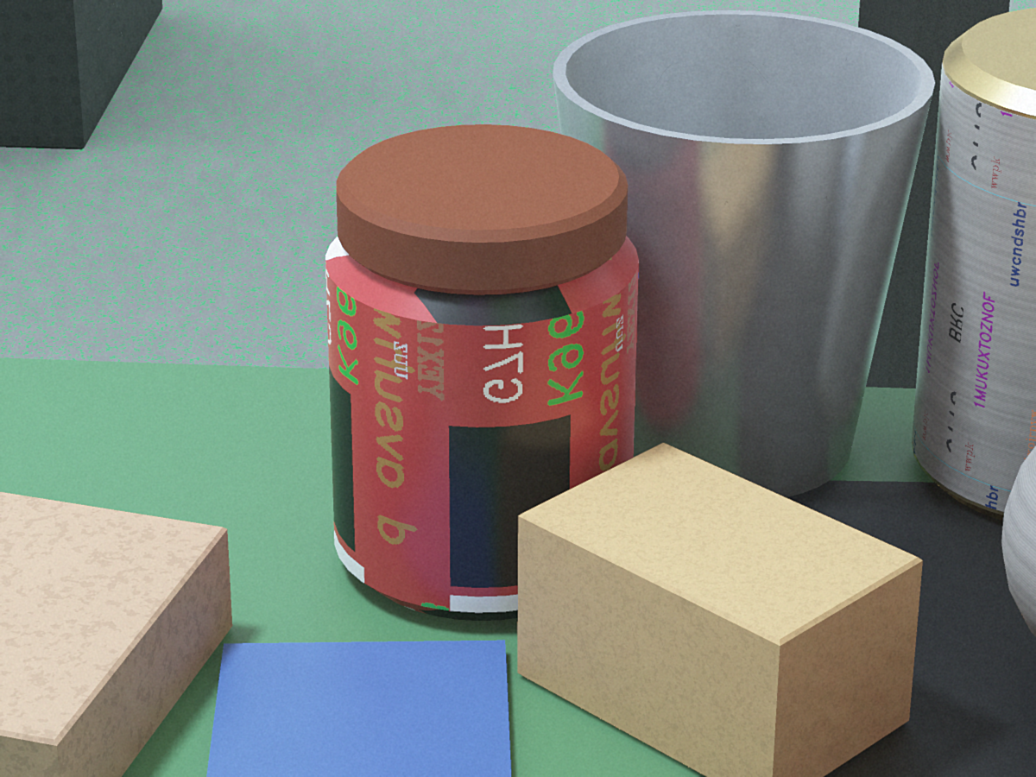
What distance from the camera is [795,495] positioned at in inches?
25.84

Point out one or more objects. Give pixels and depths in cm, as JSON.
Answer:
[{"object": "box", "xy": [716, 618], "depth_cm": 53.1}]

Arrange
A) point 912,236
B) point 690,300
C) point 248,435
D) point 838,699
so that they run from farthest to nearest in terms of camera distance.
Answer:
point 912,236, point 248,435, point 690,300, point 838,699

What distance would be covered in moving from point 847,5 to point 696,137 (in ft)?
9.161

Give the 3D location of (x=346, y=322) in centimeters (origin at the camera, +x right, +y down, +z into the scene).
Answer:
(-3.7, -1.4, 58.2)

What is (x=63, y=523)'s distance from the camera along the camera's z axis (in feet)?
1.935

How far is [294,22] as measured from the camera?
327.0 cm

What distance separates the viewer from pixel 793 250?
0.613m

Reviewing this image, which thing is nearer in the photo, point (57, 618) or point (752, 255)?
point (57, 618)

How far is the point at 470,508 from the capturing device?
0.585 m

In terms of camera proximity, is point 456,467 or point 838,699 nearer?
point 838,699

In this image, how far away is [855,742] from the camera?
1.820 ft

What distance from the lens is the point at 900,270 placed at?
81.80 inches

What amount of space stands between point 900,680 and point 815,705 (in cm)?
3.0

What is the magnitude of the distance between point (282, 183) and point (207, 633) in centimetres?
225.3

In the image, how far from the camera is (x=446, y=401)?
573 mm

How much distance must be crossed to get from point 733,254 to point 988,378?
7.0 cm

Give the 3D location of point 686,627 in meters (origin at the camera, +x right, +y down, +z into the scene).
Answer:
(0.034, 0.048, 0.539)
